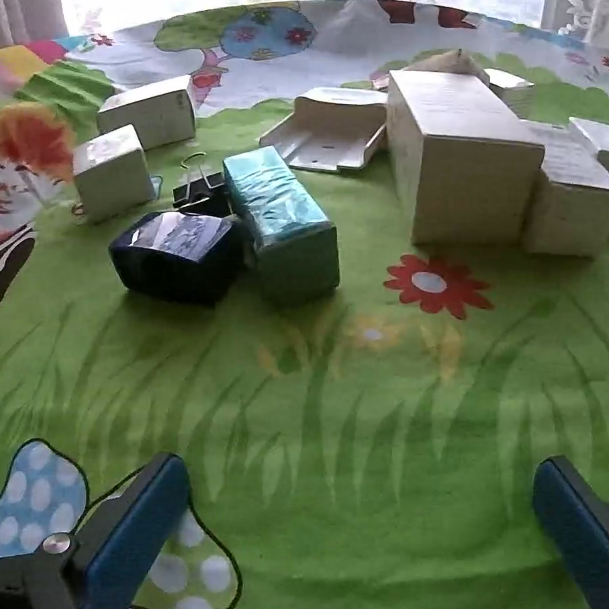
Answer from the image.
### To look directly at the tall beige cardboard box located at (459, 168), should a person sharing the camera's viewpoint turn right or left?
right

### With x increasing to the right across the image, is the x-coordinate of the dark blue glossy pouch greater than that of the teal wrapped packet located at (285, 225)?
no

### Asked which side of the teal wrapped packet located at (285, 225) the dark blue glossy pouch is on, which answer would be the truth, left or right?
left

